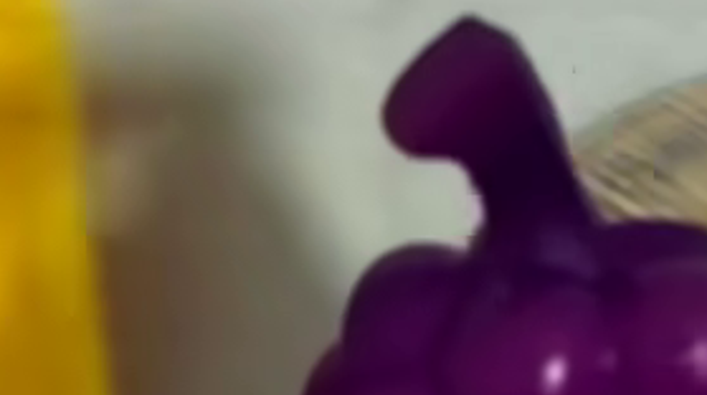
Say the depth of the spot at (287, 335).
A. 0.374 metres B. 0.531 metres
A. 0.374 metres

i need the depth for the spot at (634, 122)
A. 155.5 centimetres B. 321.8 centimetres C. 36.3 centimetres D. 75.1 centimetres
C. 36.3 centimetres

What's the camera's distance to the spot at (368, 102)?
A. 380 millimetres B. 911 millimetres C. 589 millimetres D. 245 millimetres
A. 380 millimetres

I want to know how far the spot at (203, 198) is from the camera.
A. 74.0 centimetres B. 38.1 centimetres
B. 38.1 centimetres

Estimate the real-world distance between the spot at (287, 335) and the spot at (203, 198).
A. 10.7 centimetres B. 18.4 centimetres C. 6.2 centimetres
C. 6.2 centimetres

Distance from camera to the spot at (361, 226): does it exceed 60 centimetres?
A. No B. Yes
A. No

